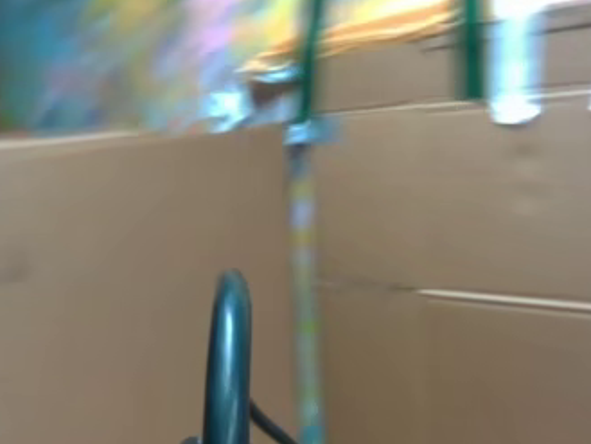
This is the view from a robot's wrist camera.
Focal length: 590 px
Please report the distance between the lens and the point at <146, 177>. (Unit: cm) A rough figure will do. 79
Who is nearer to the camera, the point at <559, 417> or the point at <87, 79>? point at <559, 417>
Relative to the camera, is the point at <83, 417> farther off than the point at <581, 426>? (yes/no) no
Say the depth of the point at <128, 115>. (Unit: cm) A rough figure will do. 165
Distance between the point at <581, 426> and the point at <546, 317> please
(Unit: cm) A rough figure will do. 18
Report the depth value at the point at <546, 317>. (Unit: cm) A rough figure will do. 96
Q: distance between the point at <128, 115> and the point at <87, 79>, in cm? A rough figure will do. 21
